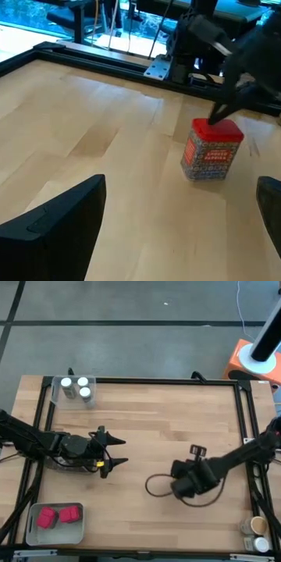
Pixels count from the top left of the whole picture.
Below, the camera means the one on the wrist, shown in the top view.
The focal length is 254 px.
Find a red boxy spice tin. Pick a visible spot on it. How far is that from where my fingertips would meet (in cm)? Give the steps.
Where the fingertips would meet: pixel (175, 187), depth ≈ 11.0 cm
Red boxy spice tin: pixel (212, 150), depth ≈ 33.7 cm
Forward = object depth - fingertip depth = 33.7 - 11.0 = 22.7 cm
Right of the fingertips ≈ 7.0 cm
Down from the fingertips ≈ -1.0 cm
Straight-line distance = √(forward² + right² + down²) = √(22.7² + 7.0² + (-1.0)²) = 23.8 cm
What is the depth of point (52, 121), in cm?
43.7
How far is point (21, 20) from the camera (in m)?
3.155
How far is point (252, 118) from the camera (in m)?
0.561
